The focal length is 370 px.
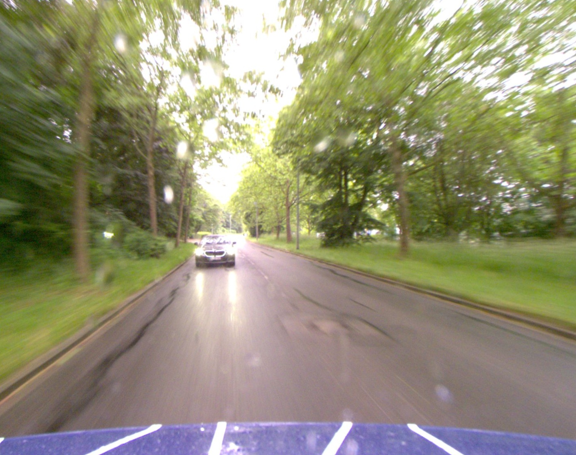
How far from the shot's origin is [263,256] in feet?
77.3

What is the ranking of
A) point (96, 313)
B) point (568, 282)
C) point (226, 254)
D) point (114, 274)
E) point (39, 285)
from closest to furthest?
point (96, 313), point (39, 285), point (568, 282), point (114, 274), point (226, 254)

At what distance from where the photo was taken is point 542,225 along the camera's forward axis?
31744 millimetres

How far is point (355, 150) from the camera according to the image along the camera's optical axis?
28959mm

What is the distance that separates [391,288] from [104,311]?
8.08 meters

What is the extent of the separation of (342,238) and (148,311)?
2186 centimetres

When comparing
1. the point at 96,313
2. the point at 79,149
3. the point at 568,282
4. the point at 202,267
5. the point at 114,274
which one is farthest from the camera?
the point at 202,267

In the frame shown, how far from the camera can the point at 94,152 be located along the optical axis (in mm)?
22867

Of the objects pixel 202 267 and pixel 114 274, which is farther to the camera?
pixel 202 267

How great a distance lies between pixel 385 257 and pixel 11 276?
15889mm

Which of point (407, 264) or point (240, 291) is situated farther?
point (407, 264)

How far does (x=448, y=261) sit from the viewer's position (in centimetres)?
1464

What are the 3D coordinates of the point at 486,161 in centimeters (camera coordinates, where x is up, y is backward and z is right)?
(542, -3443, 1585)

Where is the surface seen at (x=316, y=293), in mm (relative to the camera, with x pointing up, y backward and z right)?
(-1773, -10226, 669)

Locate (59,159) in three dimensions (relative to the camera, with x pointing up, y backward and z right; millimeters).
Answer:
(1654, -8251, -5570)

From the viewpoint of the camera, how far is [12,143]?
288 inches

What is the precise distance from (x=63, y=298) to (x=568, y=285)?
11.7 metres

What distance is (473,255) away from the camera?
12909 millimetres

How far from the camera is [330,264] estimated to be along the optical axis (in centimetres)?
1826

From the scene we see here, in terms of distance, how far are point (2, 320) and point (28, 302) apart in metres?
1.48

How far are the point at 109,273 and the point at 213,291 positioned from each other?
14.7 ft

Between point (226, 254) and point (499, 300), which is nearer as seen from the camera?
point (499, 300)

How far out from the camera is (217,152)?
92.0 ft
